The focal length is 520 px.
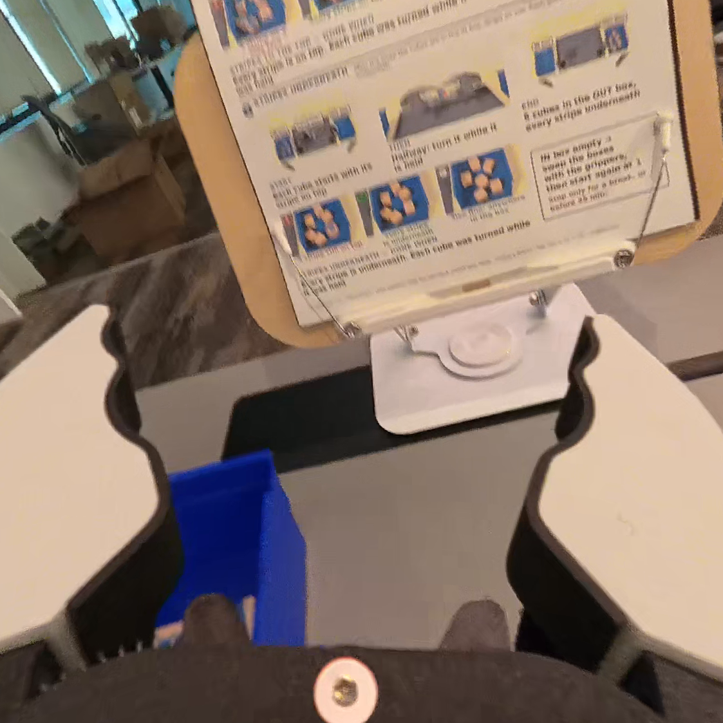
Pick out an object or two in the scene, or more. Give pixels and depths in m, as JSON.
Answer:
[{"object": "blue box", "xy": [242, 541], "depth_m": 0.424}]

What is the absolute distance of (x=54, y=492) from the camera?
0.241 feet

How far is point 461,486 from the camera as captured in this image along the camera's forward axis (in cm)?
42.2

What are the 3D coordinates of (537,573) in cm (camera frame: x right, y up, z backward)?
(2.4, -2.8, -7.3)

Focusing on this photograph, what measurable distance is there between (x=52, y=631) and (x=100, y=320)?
0.223ft

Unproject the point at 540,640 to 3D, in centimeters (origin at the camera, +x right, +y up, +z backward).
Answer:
(10.7, -16.6, -32.7)

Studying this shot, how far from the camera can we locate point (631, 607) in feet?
0.21

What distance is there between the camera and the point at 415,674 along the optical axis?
0.05m

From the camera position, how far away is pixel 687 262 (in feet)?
1.72

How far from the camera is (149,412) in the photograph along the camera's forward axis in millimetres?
617

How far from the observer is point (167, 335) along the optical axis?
7.351 feet

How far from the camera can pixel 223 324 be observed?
2.16 metres
